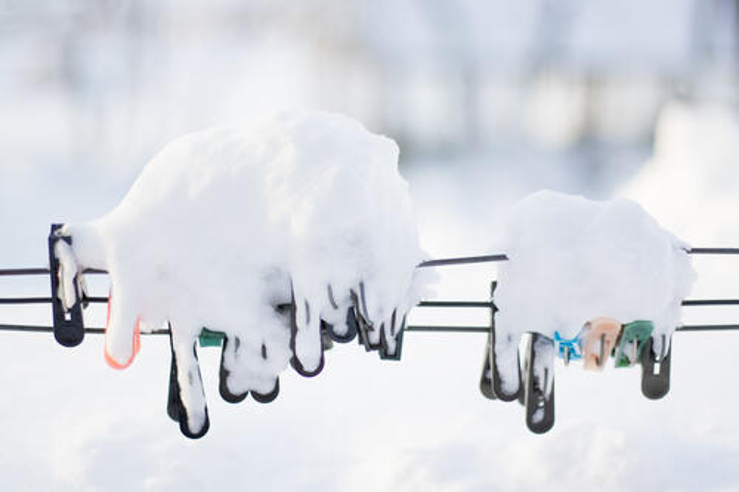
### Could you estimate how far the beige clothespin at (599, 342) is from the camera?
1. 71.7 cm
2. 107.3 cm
1

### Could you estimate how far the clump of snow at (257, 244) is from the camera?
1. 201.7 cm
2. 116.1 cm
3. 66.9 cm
3

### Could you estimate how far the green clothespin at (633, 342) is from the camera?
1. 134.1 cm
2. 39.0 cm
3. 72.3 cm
3

